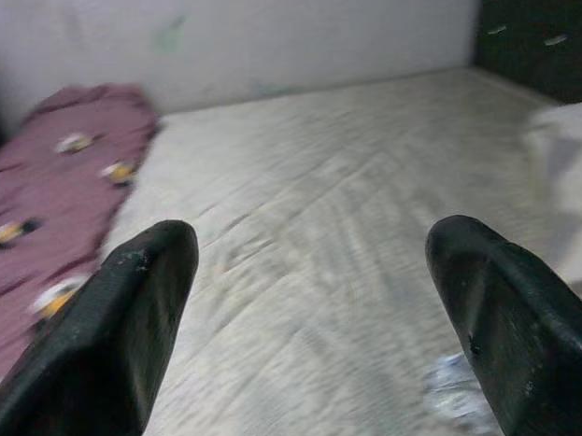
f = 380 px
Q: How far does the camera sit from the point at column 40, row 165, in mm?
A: 1061 mm
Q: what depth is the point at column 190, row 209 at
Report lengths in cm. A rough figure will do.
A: 85 cm
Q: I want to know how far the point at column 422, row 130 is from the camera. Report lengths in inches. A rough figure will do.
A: 41 in
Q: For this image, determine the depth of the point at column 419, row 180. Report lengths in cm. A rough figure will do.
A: 84 cm
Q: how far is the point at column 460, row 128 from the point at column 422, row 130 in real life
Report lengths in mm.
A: 98 mm
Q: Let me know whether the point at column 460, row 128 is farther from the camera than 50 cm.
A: Yes
